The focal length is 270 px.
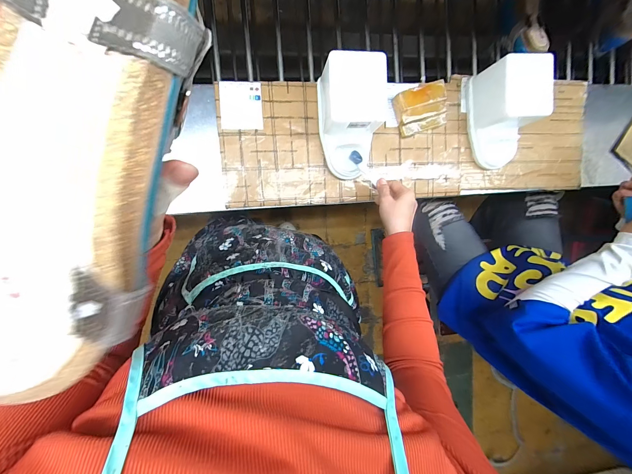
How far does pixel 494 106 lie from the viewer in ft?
1.66

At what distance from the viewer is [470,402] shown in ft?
5.07

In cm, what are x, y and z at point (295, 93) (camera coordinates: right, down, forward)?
(-4.0, -27.9, 51.8)

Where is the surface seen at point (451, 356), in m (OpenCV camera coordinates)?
(0.773, 0.678, 1.512)

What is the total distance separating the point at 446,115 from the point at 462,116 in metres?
0.05

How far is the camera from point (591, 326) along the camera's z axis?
43.6cm

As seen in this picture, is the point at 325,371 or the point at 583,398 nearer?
the point at 325,371

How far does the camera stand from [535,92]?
1.597 ft

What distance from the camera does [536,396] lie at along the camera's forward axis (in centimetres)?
54.8

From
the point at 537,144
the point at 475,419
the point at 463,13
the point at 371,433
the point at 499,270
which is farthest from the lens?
the point at 475,419

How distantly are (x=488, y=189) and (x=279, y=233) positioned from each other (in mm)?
491

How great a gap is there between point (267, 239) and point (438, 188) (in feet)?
1.30

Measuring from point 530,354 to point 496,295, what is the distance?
21.5 centimetres

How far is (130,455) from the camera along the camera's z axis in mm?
140

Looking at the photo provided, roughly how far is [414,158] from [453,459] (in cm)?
49.8

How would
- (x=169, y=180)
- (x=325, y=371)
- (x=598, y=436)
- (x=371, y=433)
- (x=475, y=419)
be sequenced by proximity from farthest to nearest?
(x=475, y=419)
(x=598, y=436)
(x=325, y=371)
(x=371, y=433)
(x=169, y=180)

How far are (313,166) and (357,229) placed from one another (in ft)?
2.94

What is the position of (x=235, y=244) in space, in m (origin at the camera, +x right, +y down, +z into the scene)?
(-0.126, 0.011, 0.416)

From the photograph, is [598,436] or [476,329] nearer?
[598,436]

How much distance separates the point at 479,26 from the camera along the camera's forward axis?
2.863 feet

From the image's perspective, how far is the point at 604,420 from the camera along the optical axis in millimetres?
394

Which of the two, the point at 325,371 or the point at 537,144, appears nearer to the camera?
the point at 325,371

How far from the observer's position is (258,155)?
1.689 feet
